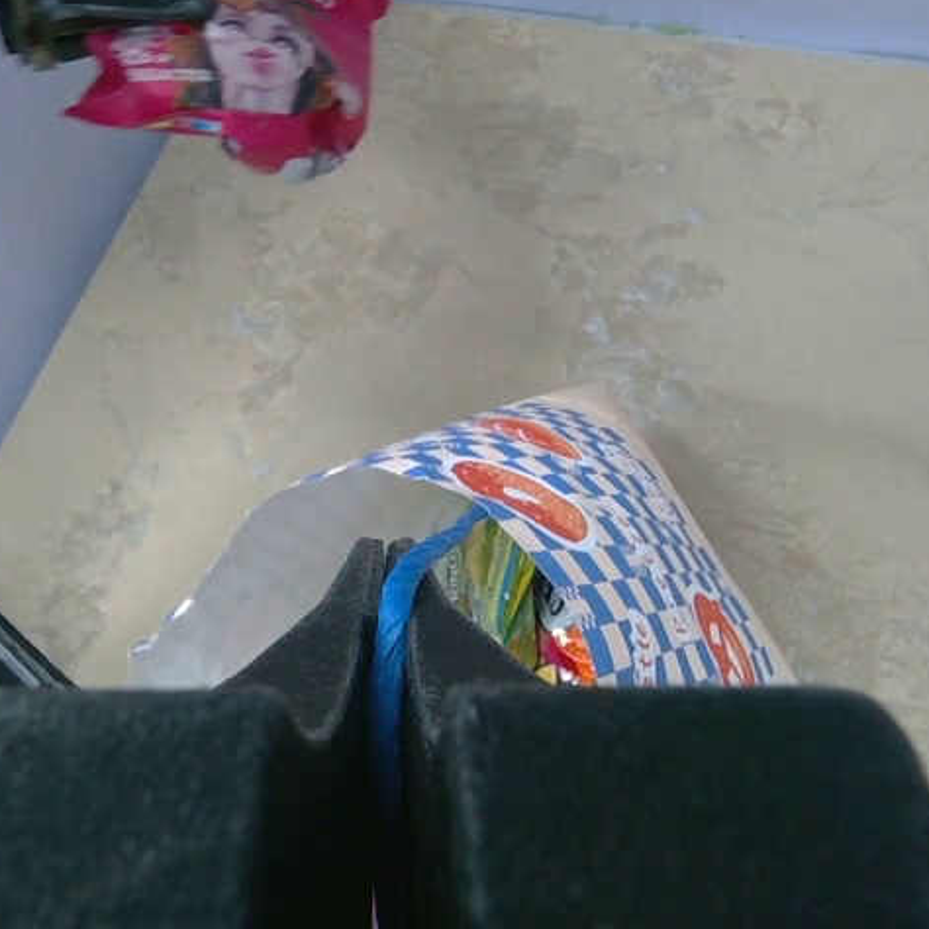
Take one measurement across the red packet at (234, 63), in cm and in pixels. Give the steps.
Actual size ≈ 14.8 cm
Edge pixels: (91, 36), (368, 90)
Apparent size = √((368 - 91)² + (90 - 36)²) = 282 px
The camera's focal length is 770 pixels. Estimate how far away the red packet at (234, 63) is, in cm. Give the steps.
Depth = focal length · actual size / apparent size = 770 · 14.8 / 282 = 40.4 cm
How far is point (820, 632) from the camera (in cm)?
44.6
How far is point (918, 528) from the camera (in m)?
0.438
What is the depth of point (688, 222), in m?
0.546
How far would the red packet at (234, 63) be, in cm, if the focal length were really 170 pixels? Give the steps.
Depth = focal length · actual size / apparent size = 170 · 14.8 / 282 = 8.9 cm
